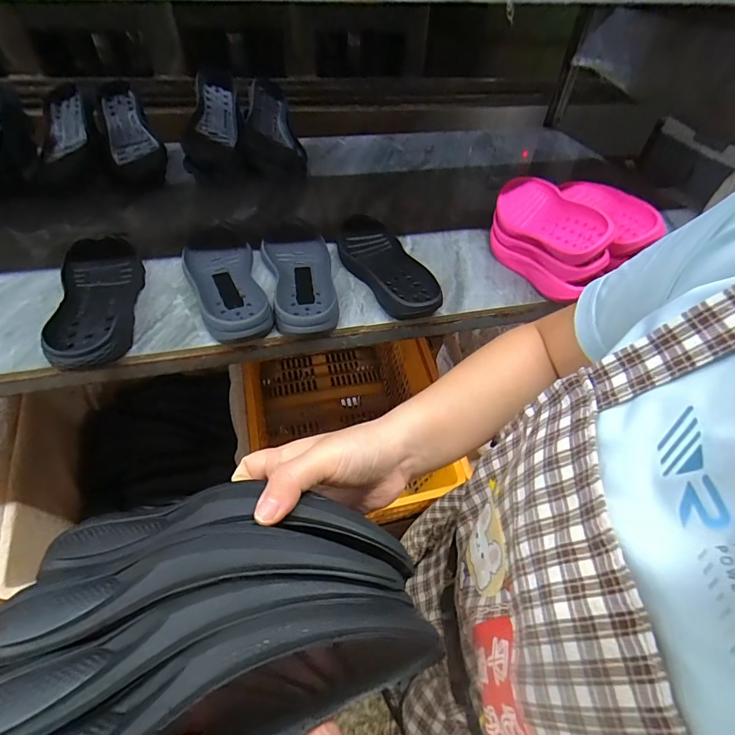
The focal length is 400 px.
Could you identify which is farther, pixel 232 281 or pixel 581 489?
pixel 232 281

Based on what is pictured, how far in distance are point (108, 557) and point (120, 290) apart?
46.0cm

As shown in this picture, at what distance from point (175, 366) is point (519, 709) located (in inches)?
20.58

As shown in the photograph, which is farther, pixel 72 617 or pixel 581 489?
pixel 72 617

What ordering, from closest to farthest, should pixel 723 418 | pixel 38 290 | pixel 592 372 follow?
pixel 723 418 → pixel 592 372 → pixel 38 290

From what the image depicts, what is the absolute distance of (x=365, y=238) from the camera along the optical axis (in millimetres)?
722

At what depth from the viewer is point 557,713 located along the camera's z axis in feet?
0.58

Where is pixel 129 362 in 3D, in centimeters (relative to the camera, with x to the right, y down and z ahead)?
(-31.5, -0.6, 53.6)

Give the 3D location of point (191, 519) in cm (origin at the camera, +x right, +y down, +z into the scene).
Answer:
(-10.6, 9.2, 24.4)

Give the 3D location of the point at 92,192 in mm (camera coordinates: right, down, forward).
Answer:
(-595, -380, 874)

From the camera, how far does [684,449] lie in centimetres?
18.3

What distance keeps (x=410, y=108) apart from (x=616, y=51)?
3.164 ft

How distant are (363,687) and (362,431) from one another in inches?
6.09

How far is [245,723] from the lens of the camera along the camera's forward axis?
0.764 ft

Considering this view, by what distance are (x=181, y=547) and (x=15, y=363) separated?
0.47 meters

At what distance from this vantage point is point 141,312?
1.933 feet

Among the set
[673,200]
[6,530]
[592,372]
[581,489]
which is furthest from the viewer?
[673,200]

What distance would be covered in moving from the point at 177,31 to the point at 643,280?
2.29 metres

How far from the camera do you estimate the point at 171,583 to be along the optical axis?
20.7 cm

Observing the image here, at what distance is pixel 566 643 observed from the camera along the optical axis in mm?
179

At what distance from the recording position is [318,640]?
19.4 cm

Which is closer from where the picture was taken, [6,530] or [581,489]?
[581,489]

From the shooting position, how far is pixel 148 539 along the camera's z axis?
0.852 ft
